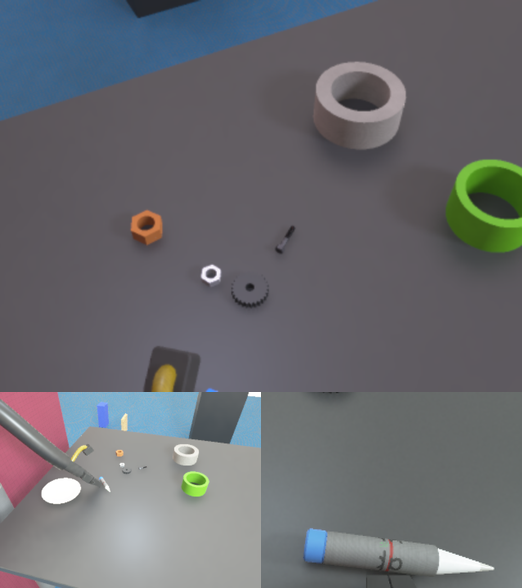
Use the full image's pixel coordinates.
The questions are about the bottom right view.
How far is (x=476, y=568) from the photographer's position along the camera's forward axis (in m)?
0.149

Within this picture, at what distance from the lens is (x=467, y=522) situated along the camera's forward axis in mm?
172

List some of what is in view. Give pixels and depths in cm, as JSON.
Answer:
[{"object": "marker", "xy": [384, 555], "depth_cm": 13.3}]

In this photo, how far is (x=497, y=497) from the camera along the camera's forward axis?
185 mm

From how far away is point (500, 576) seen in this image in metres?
0.163
